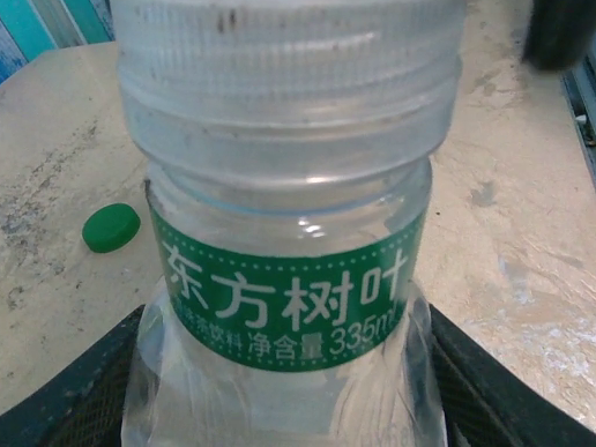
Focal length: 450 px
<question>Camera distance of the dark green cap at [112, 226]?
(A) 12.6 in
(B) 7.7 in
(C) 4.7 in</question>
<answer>A</answer>
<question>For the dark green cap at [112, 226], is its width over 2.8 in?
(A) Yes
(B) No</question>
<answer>B</answer>
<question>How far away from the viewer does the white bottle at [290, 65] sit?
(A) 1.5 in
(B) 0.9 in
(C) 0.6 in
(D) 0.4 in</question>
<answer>A</answer>
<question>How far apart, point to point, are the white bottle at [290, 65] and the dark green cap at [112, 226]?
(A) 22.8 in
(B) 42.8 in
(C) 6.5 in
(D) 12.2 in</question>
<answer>D</answer>
